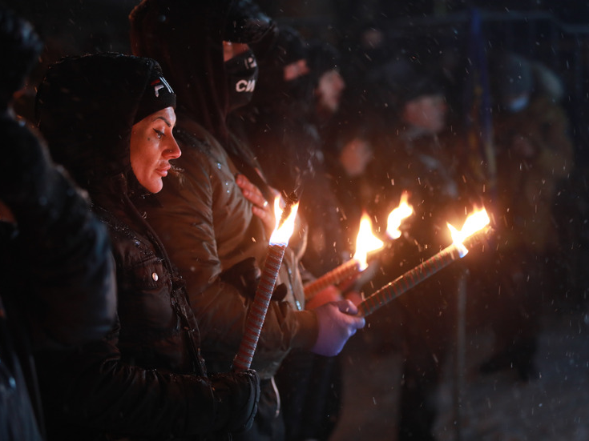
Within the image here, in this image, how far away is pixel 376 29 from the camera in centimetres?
639

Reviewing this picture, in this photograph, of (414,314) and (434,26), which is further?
(434,26)

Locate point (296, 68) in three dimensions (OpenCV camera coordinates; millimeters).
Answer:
(10, -951, 3899)

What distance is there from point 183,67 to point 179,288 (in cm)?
115

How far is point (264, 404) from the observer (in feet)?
8.36

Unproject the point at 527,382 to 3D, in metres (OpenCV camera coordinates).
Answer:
(1.94, 1.35, 5.15)

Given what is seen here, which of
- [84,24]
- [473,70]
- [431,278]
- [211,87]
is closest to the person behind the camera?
[211,87]

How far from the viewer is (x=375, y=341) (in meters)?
5.72

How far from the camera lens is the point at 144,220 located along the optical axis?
190 cm

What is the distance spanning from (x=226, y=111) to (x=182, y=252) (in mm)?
849

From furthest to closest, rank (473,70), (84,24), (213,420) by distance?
(84,24), (473,70), (213,420)

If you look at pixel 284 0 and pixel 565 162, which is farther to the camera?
pixel 284 0

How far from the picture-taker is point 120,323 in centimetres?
171

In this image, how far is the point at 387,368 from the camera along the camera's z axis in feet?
18.0

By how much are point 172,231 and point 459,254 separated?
1.02m

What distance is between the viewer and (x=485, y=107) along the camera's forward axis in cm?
510

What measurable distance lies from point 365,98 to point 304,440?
2.37 m

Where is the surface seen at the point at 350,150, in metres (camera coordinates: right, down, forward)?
(0.37, -0.46, 4.08)

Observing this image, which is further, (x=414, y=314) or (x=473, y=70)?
(x=473, y=70)

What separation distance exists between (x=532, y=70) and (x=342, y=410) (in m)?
3.83

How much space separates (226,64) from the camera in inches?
108

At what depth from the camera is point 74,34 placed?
6261mm

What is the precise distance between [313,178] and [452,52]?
9.63ft
